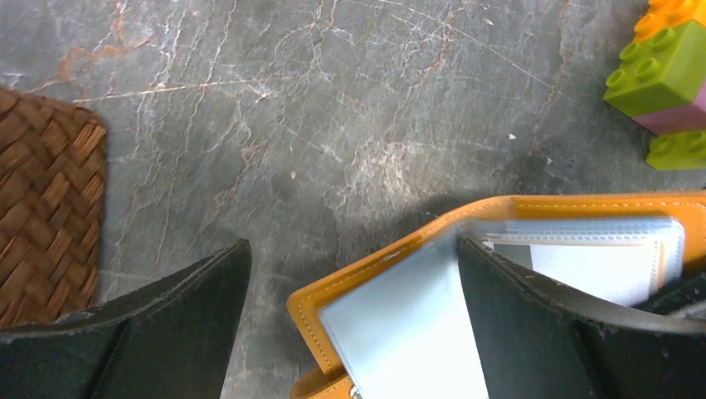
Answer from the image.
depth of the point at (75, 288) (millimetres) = 138
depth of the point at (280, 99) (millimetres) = 164
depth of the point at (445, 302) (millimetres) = 143
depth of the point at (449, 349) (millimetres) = 146
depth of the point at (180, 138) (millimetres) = 159
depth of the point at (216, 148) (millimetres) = 161
